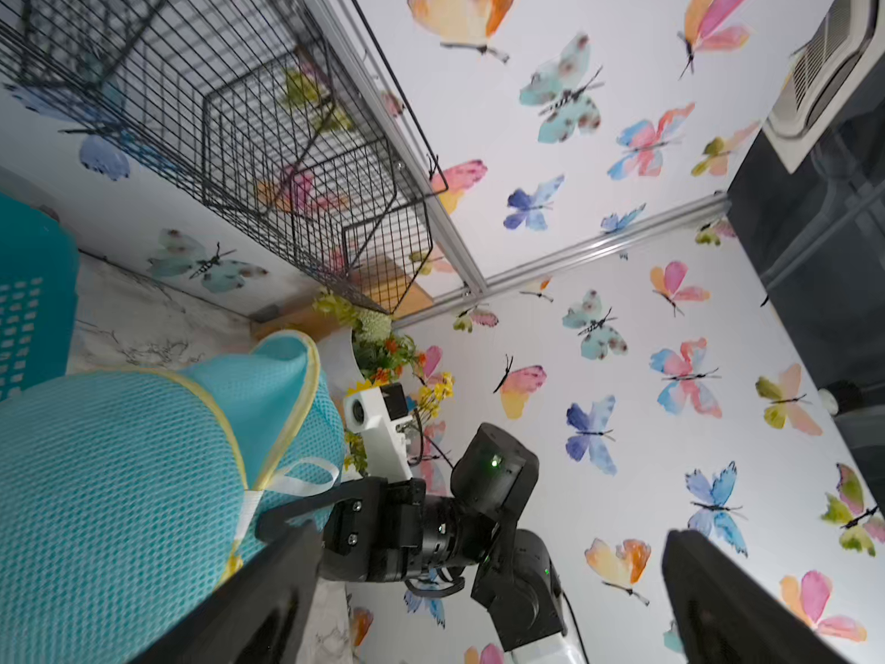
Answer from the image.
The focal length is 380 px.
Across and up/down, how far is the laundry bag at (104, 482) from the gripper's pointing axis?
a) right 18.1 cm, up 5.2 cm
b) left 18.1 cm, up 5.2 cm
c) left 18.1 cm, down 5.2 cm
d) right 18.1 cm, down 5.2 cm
c

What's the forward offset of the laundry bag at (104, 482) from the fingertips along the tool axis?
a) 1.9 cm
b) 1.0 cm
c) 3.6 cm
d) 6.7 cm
d

